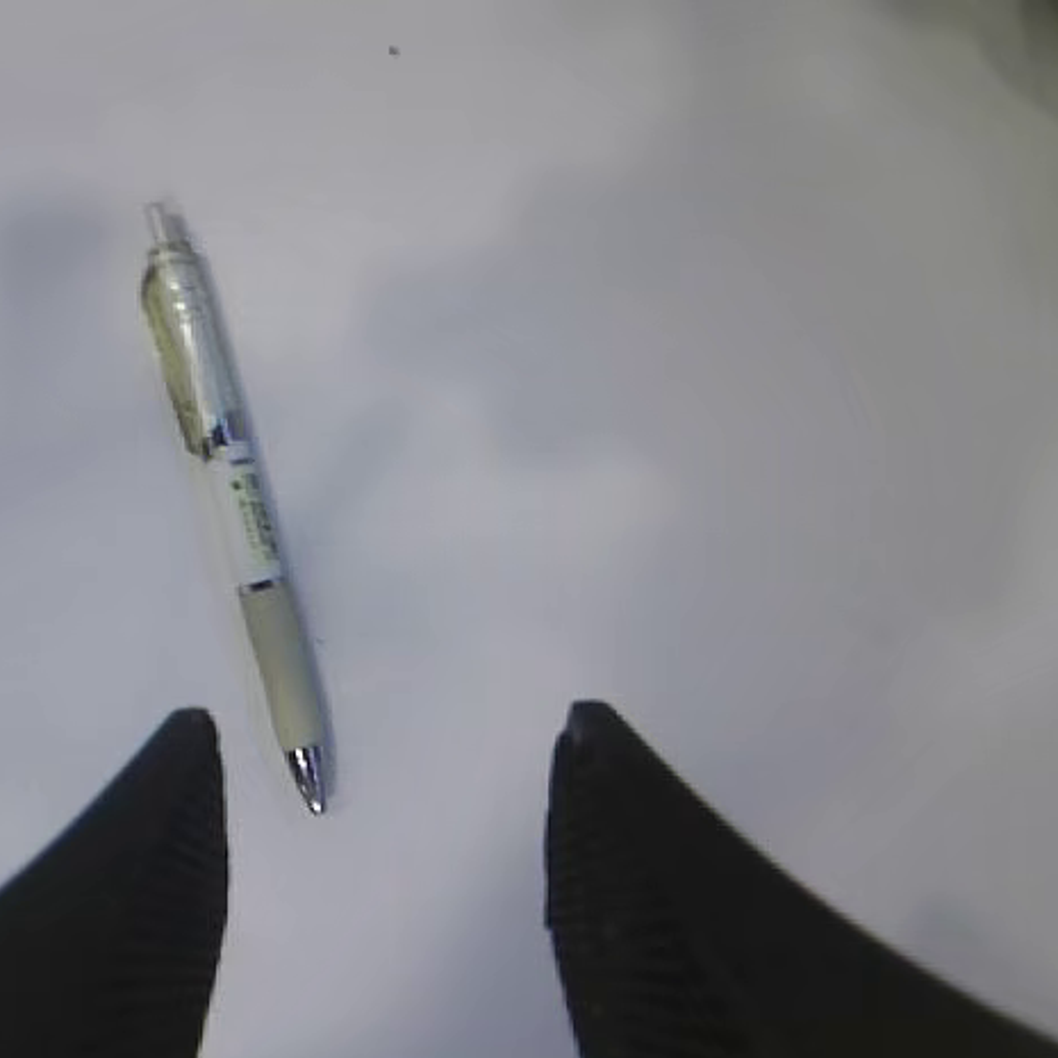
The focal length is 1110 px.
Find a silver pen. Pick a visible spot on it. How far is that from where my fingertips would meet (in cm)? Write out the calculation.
Where the fingertips would meet: at (382, 737), depth ≈ 12.1 cm
Silver pen: at (178, 306), depth ≈ 26.8 cm
Ahead = object depth − fingertip depth = 26.8 − 12.1 = 14.7 cm
Right of the fingertips ≈ -5.0 cm
Down from the fingertips ≈ -7.3 cm
Straight-line distance = √(ahead² + right² + down²) = √(14.7² + (-5.0)² + (-7.3)²) = 17.2 cm
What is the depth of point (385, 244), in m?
0.276
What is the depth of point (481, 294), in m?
0.274
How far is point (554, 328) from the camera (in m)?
0.273
